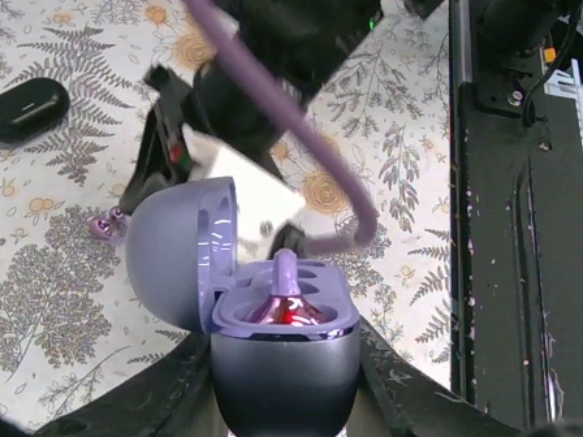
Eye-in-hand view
(1) How far would I have to move to get from the spot at (407, 414) to the spot at (63, 320) in a straight line?
A. 129.9 centimeters
B. 35.2 centimeters
C. 67.6 centimeters
Solution: B. 35.2 centimeters
(2) Looking from the camera, how much further away is the spot at (63, 320) than the spot at (182, 124)?
A. 21.6 centimeters
B. 9.9 centimeters
C. 4.5 centimeters
D. 2.1 centimeters
Solution: B. 9.9 centimeters
(3) Give the depth of the spot at (46, 103) relative to the camera.
A. 43.2 centimeters
B. 28.9 centimeters
Solution: A. 43.2 centimeters
(4) How far does the camera sit from the spot at (407, 414)?
A. 3.7 centimeters
B. 17.3 centimeters
C. 8.0 centimeters
D. 1.7 centimeters
Solution: C. 8.0 centimeters
(5) Estimate the distance that separates the spot at (522, 272) and the spot at (182, 124).
A. 31.7 centimeters
B. 20.9 centimeters
Solution: A. 31.7 centimeters
(6) how far the spot at (46, 103) from the spot at (517, 230)
A. 26.9 centimeters
B. 39.6 centimeters
Solution: B. 39.6 centimeters
(7) How do the spot at (522, 272) and the spot at (514, 22) compare, which is closer to the camera?
A. the spot at (514, 22)
B. the spot at (522, 272)
Solution: B. the spot at (522, 272)
